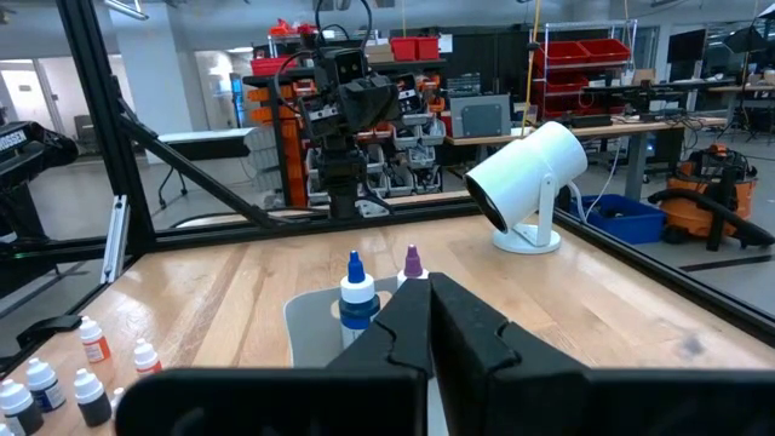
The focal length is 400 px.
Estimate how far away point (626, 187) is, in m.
2.99
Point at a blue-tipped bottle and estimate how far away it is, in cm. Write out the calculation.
Location: (359, 300)
Edges: (339, 299), (378, 299)
Size in the image = 378 - 339 = 39 px
Actual size ≈ 3.1 cm
Depth = focal length · actual size / size in the image = 400 · 3.1 / 39 = 31.8 cm
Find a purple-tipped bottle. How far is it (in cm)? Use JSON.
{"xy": [413, 262], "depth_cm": 31.5}
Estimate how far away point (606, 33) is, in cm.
465.1
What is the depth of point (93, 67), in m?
0.59
